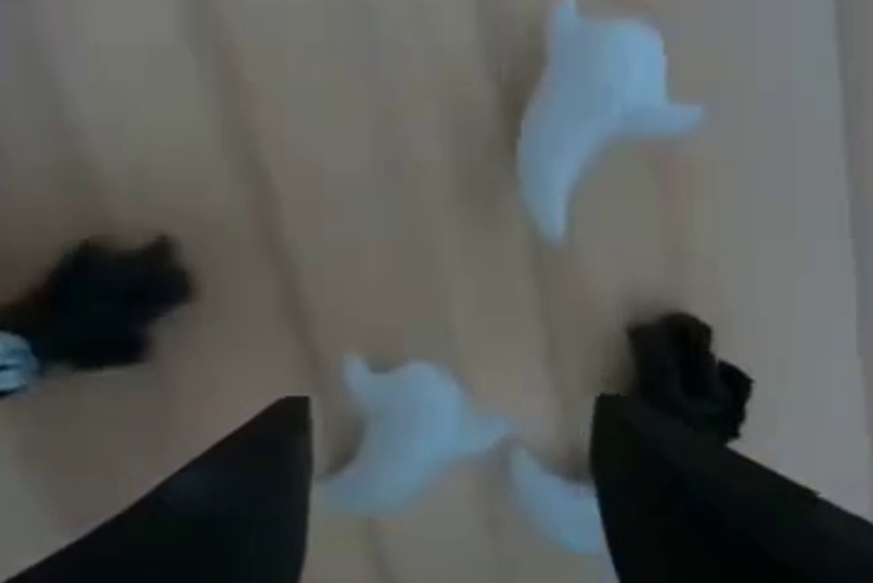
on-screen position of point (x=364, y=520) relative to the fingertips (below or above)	below
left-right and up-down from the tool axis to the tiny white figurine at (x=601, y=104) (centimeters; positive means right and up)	(2.3, 4.0)
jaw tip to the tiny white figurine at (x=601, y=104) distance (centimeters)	5.1
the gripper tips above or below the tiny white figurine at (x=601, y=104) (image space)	below
